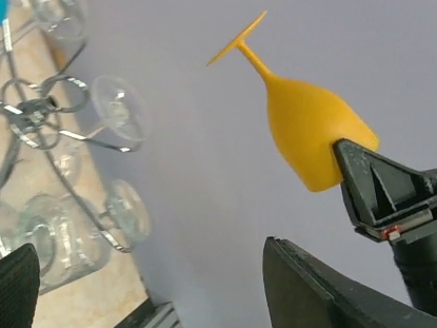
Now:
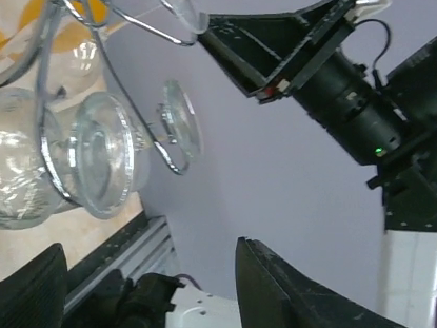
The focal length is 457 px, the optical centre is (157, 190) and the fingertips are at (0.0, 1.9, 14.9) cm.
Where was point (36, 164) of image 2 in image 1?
out of view
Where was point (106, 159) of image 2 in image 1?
[50, 244]
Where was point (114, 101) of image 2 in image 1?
[55, 200]
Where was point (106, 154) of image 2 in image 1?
[50, 240]
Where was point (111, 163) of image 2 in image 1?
[54, 246]
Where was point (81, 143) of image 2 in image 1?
[25, 233]
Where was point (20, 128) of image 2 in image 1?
out of view
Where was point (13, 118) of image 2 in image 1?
out of view
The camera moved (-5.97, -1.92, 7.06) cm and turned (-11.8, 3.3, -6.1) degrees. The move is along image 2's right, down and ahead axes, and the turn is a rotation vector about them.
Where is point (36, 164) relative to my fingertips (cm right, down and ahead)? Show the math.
In image 1: out of view, so can't triangulate
Estimated depth ~ 18.0 cm
Right of the camera = (x - centre x) * depth / focal length = (36 - 157) * 18.0 / 457 = -4.8 cm
Down from the camera = (y - centre y) * depth / focal length = (164 - 190) * 18.0 / 457 = -1.0 cm
Offset = (right, down, depth) - fingertips = (-4.8, -1.0, 18.0) - (0.0, 1.9, 14.9) = (-4.8, -2.9, 3.1) cm
Would the fingertips close on that exact spot? no
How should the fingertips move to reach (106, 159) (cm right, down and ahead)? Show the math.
In image 1: (50, 244)
Lens distortion: small
Corrected for the turn = (50, 244) rotated by (11.8, -3.3, 6.1) degrees = (22, 136)
Disparity in x = 22 - 106 = -84 px
Pixels from centre = 22 - 157 = -135 px
Depth = (focal length * move right - pixels from centre * move ahead) / disparity = (457 * (-5.97) - (-135) * 7.06) / (-84) = (-2728.29 - (-953.1)) / (-84) = -1775.19 / (-84) = 21.1 cm
Right of the camera = (x - centre x) * depth / focal length = (106 - 157) * 21.1 / 457 = -2.4 cm
Down from the camera = (y - centre y) * depth / focal length = (159 - 190) * 21.1 / 457 = -1.4 cm
Offset = (right, down, depth) - fingertips = (-2.4, -1.4, 21.1) - (0.0, 1.9, 14.9) = (-2.4, -3.3, 6.2) cm
Would the fingertips close on that exact spot? no
